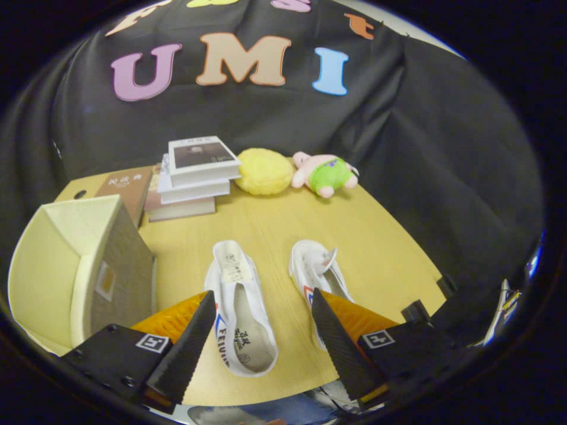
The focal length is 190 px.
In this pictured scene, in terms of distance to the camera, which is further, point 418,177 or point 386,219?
point 418,177

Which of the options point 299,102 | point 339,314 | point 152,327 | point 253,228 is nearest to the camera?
point 152,327

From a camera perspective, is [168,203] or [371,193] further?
[371,193]

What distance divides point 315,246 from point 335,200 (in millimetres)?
312

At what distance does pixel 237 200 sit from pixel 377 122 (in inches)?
36.15

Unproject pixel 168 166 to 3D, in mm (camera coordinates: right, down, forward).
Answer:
(-321, -155, 462)

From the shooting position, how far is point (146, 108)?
54.4cm

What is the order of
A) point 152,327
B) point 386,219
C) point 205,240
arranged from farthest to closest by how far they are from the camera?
point 386,219
point 205,240
point 152,327

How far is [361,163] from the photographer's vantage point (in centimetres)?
105.0

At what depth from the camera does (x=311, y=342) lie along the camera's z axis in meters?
0.235

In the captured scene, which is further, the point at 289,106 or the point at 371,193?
the point at 371,193

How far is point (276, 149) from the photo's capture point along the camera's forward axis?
2.895 feet

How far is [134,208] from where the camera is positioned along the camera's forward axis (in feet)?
1.130

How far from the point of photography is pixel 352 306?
111 millimetres

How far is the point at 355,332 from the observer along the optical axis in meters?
0.080

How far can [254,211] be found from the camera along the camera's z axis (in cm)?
48.1

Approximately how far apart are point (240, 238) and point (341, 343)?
344 mm

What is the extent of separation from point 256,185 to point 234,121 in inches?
18.82

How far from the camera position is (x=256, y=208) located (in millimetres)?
489

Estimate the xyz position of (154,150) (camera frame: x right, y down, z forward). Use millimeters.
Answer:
(-575, -332, 695)

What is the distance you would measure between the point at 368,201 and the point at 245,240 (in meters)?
0.463

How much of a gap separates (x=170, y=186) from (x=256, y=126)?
0.575 m

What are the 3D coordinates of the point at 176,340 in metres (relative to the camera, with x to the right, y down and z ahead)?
(-0.052, 0.074, 0.065)
